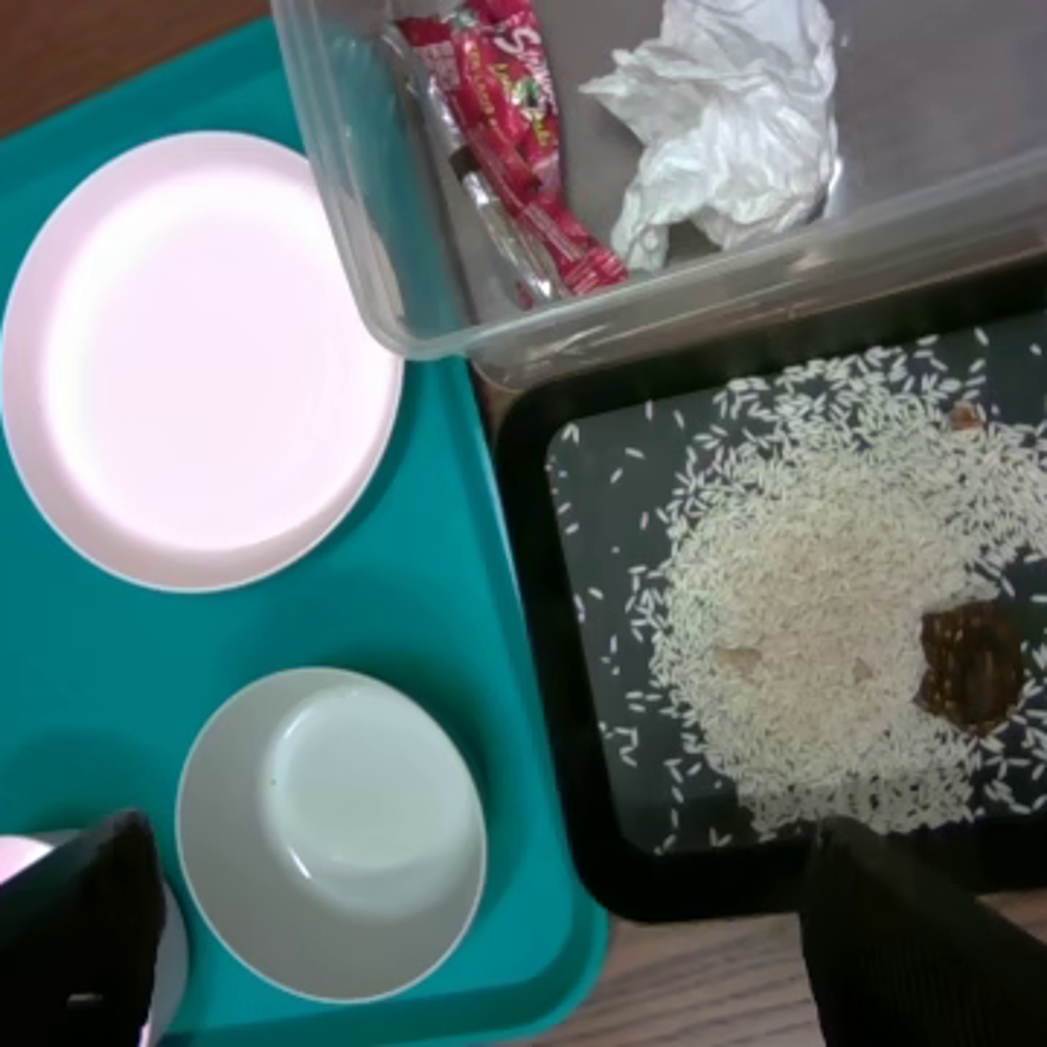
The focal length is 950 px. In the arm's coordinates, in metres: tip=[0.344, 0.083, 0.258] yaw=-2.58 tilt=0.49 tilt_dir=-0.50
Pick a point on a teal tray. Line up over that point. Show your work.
Teal tray: at (109, 664)
Where the gripper would land: (659, 612)
Error right in the picture ≈ -0.239 m
Error up in the picture ≈ -0.032 m
Picture right, in the arm's axes = (cos(yaw), sin(yaw)) = (cos(-2.58), sin(-2.58)) = (-0.846, -0.533)
Picture up, in the arm's axes = (-sin(yaw), cos(yaw)) = (0.533, -0.846)
Move = error right × picture right + error up × picture up = -0.239 × (-0.846, -0.533) + (-0.032) × (0.533, -0.846) = (0.185, 0.154) m
Goal = tip + move = (0.344, 0.083) + (0.185, 0.154) = (0.529, 0.237) m
Length of the move = √(0.185² + 0.154²) = 0.241 m
Lined up already (within 0.02 m)? 0.241 ≥ 0.02, so no
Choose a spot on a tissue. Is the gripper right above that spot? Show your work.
Tissue: at (722, 88)
Where the gripper would land: (659, 612)
Error right in the picture ≈ 0.023 m
Error up in the picture ≈ 0.171 m
Picture right, in the arm's axes = (cos(yaw), sin(yaw)) = (cos(-2.58), sin(-2.58)) = (-0.846, -0.533)
Picture up, in the arm's axes = (-sin(yaw), cos(yaw)) = (0.533, -0.846)
Move = error right × picture right + error up × picture up = 0.023 × (-0.846, -0.533) + 0.171 × (0.533, -0.846) = (0.072, -0.157) m
Goal = tip + move = (0.344, 0.083) + (0.072, -0.157) = (0.416, -0.074) m
Length of the move = √(0.072² + (-0.157)²) = 0.173 m
Lined up (within 0.02 m)? 0.173 ≥ 0.02, so no
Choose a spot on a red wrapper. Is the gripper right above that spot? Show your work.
Red wrapper: at (475, 45)
Where the gripper would land: (659, 612)
Error right in the picture ≈ -0.066 m
Error up in the picture ≈ 0.209 m
Picture right, in the arm's axes = (cos(yaw), sin(yaw)) = (cos(-2.58), sin(-2.58)) = (-0.846, -0.533)
Picture up, in the arm's axes = (-sin(yaw), cos(yaw)) = (0.533, -0.846)
Move = error right × picture right + error up × picture up = -0.066 × (-0.846, -0.533) + 0.209 × (0.533, -0.846) = (0.167, -0.142) m
Goal = tip + move = (0.344, 0.083) + (0.167, -0.142) = (0.511, -0.059) m
Length of the move = √(0.167² + (-0.142)²) = 0.219 m
Lined up (within 0.02 m)? 0.219 ≥ 0.02, so no
